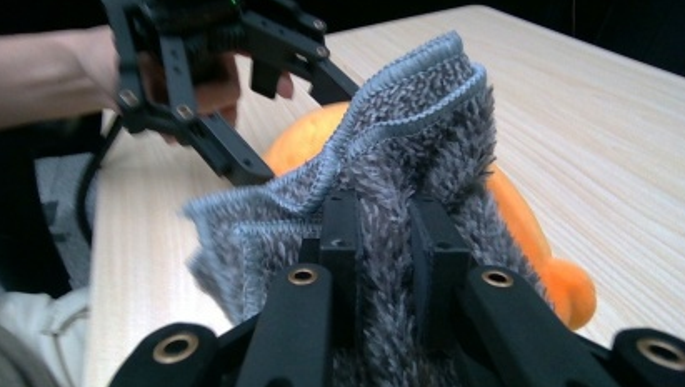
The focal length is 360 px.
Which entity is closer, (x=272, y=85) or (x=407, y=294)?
(x=407, y=294)

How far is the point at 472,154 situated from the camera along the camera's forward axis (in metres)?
0.096

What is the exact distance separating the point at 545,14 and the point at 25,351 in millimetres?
1670

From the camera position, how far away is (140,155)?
1.115ft

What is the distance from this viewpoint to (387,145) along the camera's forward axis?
0.095 meters

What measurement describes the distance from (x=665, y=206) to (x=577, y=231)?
0.076 metres

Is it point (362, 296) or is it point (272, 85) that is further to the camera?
point (272, 85)

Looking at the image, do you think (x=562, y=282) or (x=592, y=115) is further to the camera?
(x=592, y=115)

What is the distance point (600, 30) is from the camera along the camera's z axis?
50.67 inches

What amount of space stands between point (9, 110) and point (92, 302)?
0.543 feet

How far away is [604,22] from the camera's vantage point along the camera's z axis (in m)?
1.270

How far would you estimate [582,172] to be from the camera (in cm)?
29.4

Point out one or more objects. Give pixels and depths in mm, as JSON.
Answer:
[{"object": "grey fluffy cloth", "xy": [407, 134], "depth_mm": 95}, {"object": "toy", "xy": [574, 296], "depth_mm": 111}]

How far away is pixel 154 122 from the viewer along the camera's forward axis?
0.192 metres

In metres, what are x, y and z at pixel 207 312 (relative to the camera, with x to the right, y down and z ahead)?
(-0.081, 0.072, 0.217)

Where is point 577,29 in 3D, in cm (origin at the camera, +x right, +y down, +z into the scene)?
(87.6, -61.3, 133.7)

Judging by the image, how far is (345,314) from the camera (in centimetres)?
7.3

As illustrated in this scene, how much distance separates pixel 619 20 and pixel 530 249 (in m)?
1.559
